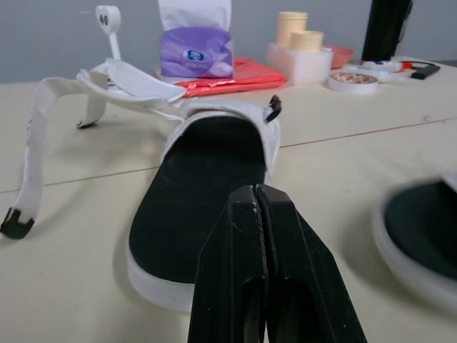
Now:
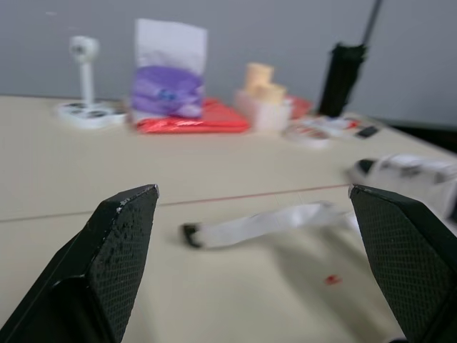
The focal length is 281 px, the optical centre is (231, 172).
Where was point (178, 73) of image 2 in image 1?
[204, 32]
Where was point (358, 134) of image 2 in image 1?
[413, 75]
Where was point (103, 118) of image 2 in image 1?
hidden
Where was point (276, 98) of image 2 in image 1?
[313, 46]
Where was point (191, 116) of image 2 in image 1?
[223, 75]
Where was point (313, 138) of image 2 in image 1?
[359, 84]
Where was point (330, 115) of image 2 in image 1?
[379, 59]
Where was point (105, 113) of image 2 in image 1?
hidden
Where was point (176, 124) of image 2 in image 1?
[207, 85]
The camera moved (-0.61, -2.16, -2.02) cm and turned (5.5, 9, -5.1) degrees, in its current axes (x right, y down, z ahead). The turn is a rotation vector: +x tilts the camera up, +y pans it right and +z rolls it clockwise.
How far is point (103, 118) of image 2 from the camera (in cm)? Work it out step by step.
Same point in image 1: hidden, so can't triangulate
Depth by eye ≈ 45.1 cm
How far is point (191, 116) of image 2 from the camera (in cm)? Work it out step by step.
Same point in image 1: (223, 75)
Lens distortion: small
Without the rotation = (223, 75) rotated by (-5.5, -9, 5.1) degrees = (187, 101)
Parallax in y = 101 − 116 = -15 px
Pixels from centre = 101 − 172 = -71 px
Depth = (focal length × move down − pixels from centre × move ahead) ÷ parallax = (281 × (-2.16) − (-71) × (-2.02)) ÷ (-15) = (-606.96 − 143.42) ÷ (-15) = -750.38 ÷ (-15) = 50.0 cm
